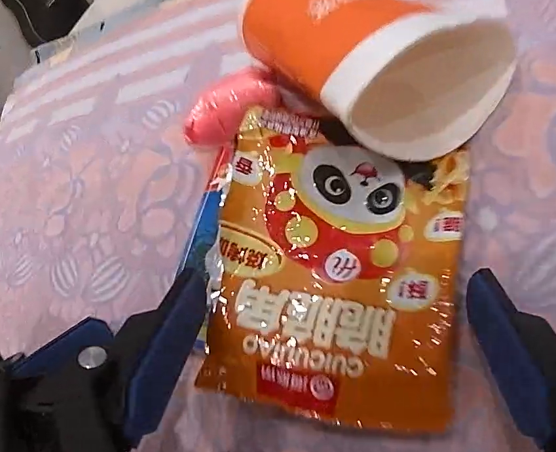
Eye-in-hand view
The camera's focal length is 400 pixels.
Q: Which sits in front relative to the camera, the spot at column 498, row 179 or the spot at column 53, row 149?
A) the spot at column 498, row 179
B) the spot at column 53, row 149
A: A)
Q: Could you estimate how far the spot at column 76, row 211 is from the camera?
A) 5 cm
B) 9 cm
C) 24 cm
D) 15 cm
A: C)
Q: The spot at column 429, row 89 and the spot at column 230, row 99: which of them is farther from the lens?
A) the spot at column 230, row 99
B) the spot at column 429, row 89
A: A)
